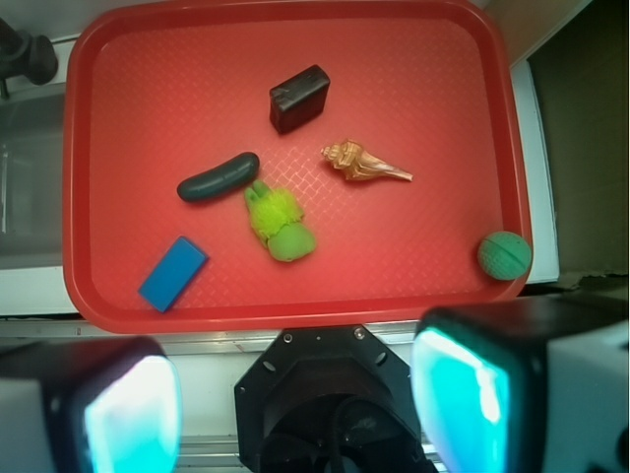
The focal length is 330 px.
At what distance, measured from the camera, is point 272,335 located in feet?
0.937

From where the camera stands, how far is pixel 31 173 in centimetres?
30.6

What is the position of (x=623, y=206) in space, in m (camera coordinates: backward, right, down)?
(-0.244, 0.273, -0.029)

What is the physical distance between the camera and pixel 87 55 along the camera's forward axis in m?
0.299

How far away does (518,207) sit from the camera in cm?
29.8

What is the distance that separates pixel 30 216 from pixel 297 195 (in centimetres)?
26.6

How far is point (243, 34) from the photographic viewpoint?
317 mm

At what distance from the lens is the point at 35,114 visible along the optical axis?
1.015 feet

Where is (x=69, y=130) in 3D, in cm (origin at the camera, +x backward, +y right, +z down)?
(-28.7, -21.4, -10.3)

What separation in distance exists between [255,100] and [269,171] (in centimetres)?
7.4

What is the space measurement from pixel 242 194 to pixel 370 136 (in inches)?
5.33

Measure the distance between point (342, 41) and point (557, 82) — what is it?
22.0 cm

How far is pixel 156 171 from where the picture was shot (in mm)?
303

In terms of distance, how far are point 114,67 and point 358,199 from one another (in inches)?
10.88

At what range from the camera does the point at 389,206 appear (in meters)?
0.309

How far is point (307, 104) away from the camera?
285 mm

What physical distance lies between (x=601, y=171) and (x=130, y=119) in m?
0.438

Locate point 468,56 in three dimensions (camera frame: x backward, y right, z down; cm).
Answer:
(-32.3, 17.6, -19.2)
